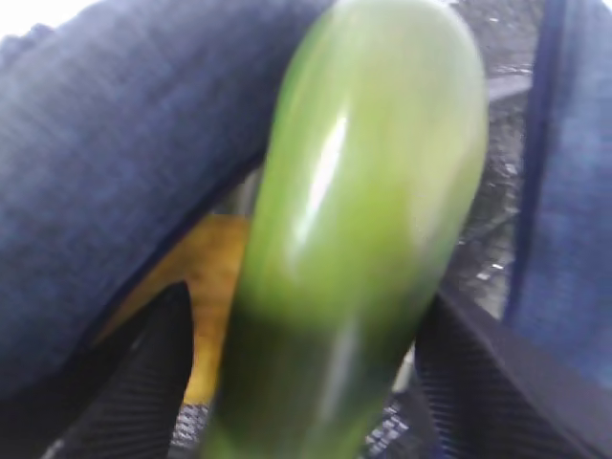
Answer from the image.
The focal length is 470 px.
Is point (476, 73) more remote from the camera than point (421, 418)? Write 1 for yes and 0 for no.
0
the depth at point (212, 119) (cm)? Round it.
9
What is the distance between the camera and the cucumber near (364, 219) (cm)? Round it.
8
